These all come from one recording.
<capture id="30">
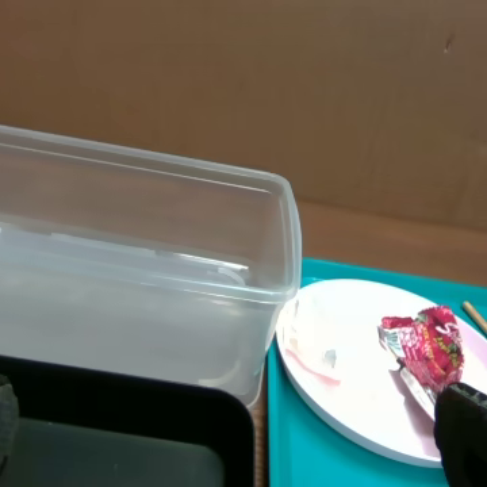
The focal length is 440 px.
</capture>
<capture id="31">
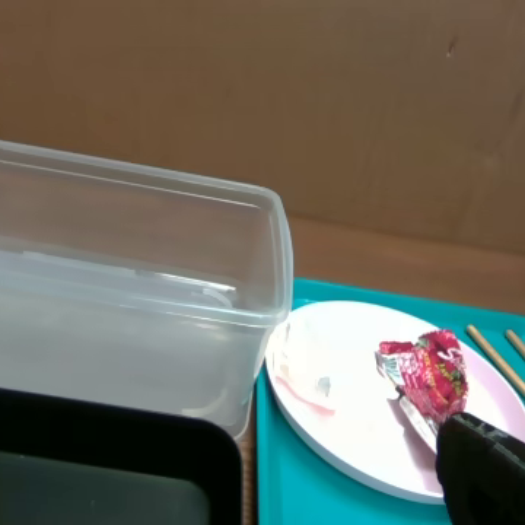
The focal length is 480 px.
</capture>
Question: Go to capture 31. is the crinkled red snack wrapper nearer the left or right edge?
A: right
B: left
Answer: A

